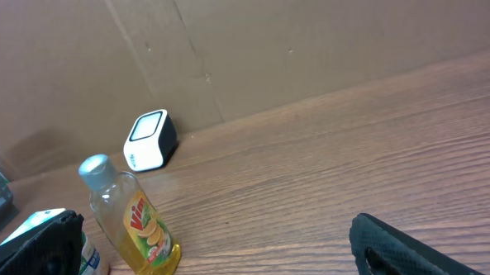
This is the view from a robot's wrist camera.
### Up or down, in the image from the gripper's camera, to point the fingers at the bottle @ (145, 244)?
down

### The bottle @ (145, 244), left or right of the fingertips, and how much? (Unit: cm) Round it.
left 9 cm

